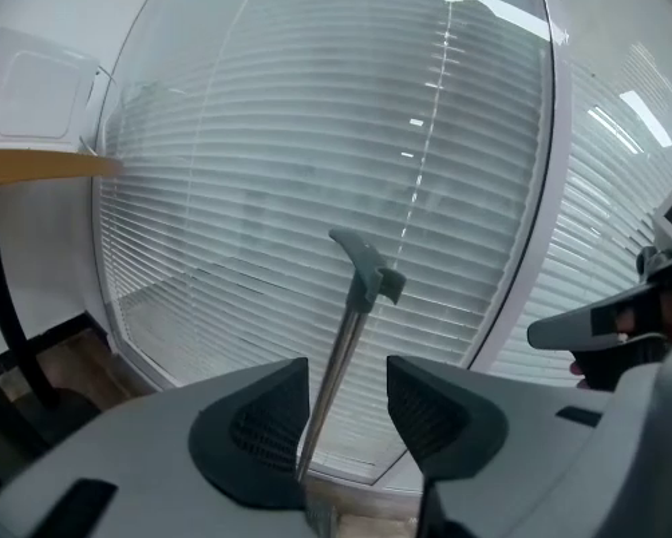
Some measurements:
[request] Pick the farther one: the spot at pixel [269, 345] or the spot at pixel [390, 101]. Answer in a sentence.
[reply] In this photo, of the spot at pixel [269, 345] and the spot at pixel [390, 101], the more distant one is the spot at pixel [269, 345].
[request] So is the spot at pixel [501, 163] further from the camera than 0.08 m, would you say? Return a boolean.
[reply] true
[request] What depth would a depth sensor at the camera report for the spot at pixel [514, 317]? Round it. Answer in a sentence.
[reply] The spot at pixel [514, 317] lies at roughly 0.22 m from the camera.
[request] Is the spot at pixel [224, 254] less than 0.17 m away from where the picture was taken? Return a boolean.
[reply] false
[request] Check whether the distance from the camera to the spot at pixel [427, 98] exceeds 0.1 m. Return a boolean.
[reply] true
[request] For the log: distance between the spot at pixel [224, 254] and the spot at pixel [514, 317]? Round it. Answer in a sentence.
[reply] The straight-line distance between the spot at pixel [224, 254] and the spot at pixel [514, 317] is 0.46 m.
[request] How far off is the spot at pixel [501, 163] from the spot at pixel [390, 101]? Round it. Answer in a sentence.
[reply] In the real scene, the spot at pixel [390, 101] and the spot at pixel [501, 163] are separated by 0.16 m, point to point.
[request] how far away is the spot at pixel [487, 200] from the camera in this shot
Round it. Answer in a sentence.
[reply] The depth of the spot at pixel [487, 200] is 0.20 m.
